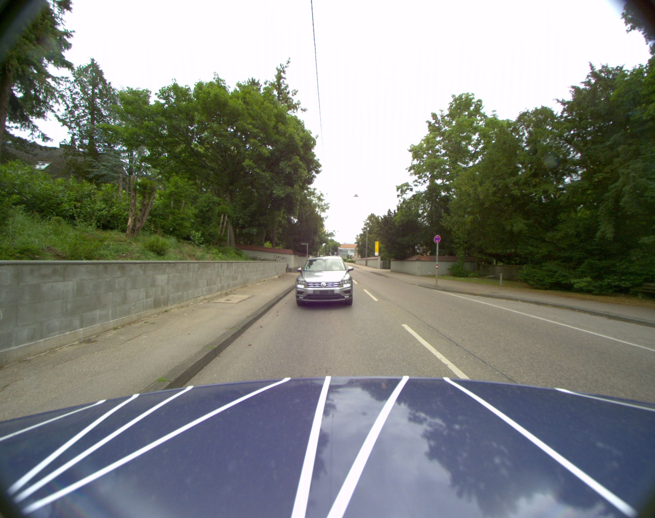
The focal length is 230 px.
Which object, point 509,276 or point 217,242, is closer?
point 217,242

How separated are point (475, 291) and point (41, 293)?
587 inches

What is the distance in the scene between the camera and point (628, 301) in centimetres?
956

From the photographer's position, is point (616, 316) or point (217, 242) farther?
point (217, 242)

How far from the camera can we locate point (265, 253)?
2277 centimetres

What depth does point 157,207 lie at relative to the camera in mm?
9609

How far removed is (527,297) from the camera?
10.3m

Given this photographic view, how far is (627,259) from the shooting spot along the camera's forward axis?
1009cm

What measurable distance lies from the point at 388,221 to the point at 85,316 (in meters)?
25.9

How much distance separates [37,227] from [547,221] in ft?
64.6

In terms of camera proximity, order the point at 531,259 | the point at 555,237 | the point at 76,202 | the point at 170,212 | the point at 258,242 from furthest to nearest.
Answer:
1. the point at 258,242
2. the point at 531,259
3. the point at 555,237
4. the point at 170,212
5. the point at 76,202

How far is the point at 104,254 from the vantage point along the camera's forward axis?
19.8 ft

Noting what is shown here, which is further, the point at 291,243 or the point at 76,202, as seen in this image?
the point at 291,243

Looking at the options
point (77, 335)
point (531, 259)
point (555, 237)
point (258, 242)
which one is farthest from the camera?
point (258, 242)

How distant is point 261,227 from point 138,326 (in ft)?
48.2

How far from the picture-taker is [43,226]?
6.14m

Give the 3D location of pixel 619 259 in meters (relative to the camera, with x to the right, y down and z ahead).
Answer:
(12.94, -0.10, 10.24)

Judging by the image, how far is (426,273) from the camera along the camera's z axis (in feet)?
72.8

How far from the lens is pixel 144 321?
4.89 metres

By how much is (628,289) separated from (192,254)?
1901 cm

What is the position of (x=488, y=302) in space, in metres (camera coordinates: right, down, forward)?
(6.60, 1.70, 9.48)

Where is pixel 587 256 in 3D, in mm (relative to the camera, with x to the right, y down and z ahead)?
(12660, -267, 11257)

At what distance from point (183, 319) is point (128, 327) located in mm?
1097
